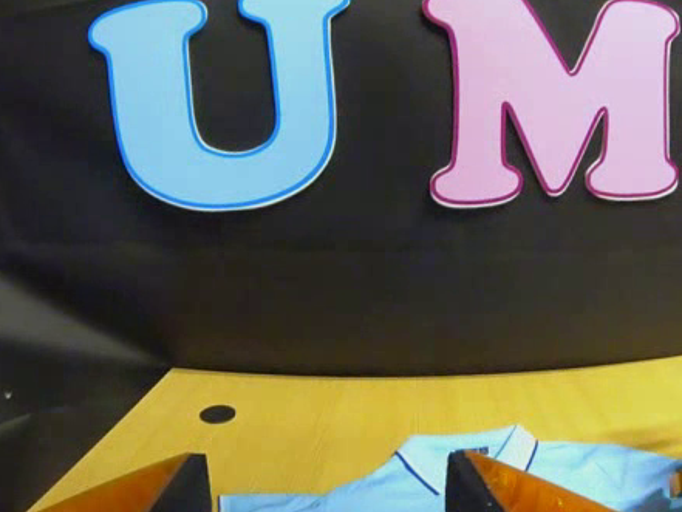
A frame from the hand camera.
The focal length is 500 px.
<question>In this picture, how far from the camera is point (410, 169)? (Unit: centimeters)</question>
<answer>61.1 cm.</answer>
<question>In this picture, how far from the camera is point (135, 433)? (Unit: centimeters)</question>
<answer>61.6 cm.</answer>
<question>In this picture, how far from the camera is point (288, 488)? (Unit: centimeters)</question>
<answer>51.7 cm.</answer>
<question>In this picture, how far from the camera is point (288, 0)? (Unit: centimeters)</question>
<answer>54.0 cm.</answer>
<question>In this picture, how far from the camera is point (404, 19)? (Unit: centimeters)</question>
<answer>54.8 cm.</answer>
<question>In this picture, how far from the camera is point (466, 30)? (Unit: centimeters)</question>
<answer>54.0 cm.</answer>
